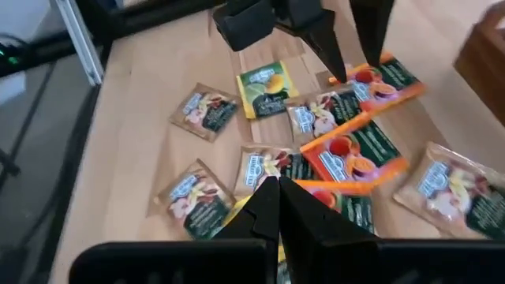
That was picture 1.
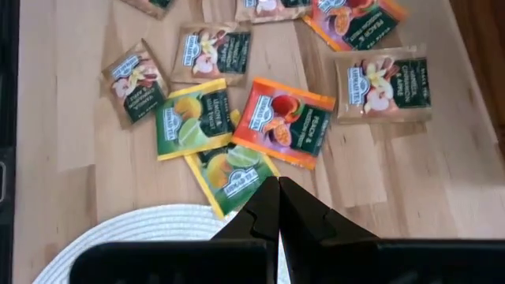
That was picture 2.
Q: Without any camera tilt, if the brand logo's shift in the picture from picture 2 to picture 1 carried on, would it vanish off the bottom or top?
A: bottom
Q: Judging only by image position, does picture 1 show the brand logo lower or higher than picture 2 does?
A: lower
